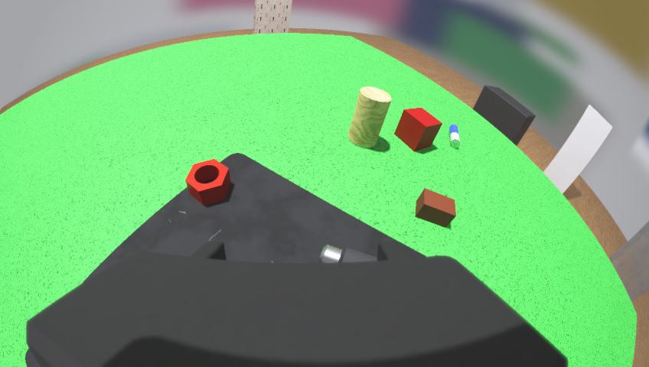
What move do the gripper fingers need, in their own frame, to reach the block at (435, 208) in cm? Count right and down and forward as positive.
(+10.8, -0.6, +7.4)
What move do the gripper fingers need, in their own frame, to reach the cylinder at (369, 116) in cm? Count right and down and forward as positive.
(+6.0, -8.8, +13.0)
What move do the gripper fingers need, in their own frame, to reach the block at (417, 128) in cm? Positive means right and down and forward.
(+12.3, -8.0, +15.5)
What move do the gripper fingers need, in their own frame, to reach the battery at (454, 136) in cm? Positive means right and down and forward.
(+19.9, -7.7, +19.4)
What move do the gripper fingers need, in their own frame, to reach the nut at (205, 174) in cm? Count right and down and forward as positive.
(-8.7, -3.5, +8.0)
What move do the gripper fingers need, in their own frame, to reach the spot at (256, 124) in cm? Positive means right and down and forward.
(-6.1, -8.4, +16.1)
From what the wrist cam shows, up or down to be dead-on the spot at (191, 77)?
up
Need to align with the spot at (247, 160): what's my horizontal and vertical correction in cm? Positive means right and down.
(-5.7, -4.5)
